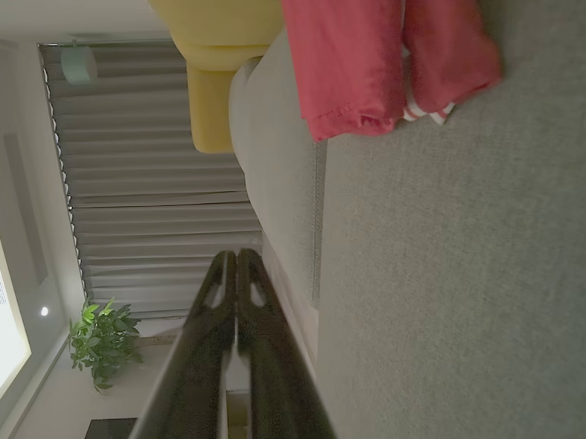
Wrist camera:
camera range to the spot at pixel (115, 226) - 12.1 ft
camera range to the spot at pixel (39, 73) - 10.0 ft
camera range to the spot at pixel (223, 116) - 8.9 ft
